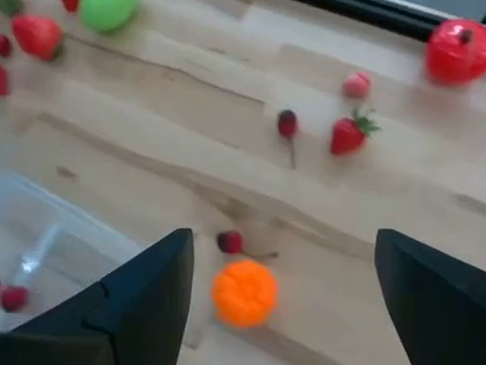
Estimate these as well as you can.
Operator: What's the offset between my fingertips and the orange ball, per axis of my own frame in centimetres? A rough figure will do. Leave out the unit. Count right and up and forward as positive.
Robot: [-2, -14, +17]
